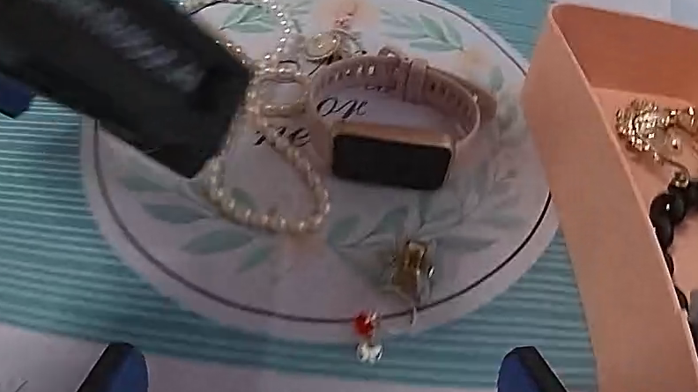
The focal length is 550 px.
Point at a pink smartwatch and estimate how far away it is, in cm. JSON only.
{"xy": [389, 140], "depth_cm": 18.0}
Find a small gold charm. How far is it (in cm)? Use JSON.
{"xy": [406, 274], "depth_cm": 17.7}
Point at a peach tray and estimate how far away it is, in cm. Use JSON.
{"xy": [588, 176], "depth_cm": 17.0}
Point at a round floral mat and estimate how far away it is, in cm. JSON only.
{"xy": [483, 255], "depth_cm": 18.2}
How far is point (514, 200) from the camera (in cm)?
19.6
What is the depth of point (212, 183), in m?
0.196
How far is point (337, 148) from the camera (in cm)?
18.7
